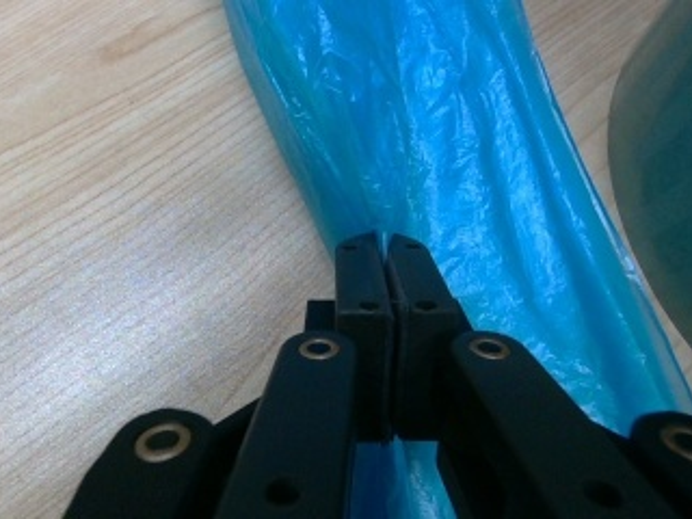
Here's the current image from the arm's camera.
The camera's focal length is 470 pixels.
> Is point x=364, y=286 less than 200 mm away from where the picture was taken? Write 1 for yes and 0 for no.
1
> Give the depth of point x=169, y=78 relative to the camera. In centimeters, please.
12.9 cm
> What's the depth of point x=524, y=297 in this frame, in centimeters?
10.1 cm
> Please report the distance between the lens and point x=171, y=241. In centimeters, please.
11.4 cm
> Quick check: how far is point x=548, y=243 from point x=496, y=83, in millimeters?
44 mm
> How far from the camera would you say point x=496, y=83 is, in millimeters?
120 mm
